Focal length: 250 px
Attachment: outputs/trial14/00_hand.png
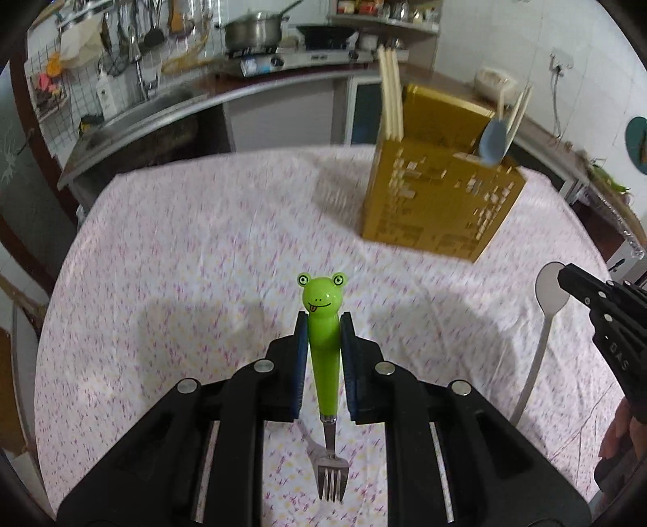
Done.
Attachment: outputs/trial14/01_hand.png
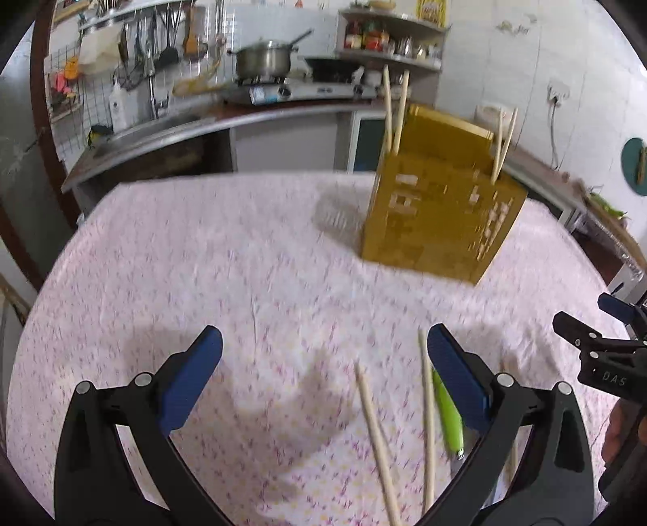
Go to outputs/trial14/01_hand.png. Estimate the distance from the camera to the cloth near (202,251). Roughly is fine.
26 cm
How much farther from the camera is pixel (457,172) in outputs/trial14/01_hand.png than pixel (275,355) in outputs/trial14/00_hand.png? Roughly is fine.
10 cm
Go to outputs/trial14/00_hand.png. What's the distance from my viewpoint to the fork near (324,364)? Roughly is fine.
12 cm
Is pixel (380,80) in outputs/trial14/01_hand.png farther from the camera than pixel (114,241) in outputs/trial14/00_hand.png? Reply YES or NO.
YES
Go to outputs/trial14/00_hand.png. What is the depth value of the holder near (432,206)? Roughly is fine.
23 cm
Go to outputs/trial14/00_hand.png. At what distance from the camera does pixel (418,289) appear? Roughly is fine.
25 cm
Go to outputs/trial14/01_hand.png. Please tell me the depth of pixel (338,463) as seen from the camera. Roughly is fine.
13 cm
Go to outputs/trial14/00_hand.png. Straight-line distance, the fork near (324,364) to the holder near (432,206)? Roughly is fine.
19 cm
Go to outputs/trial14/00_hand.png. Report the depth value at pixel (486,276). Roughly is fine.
26 cm
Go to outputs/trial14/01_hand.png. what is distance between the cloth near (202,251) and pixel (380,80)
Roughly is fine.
182 cm
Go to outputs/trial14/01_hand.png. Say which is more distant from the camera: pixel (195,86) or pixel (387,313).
pixel (195,86)
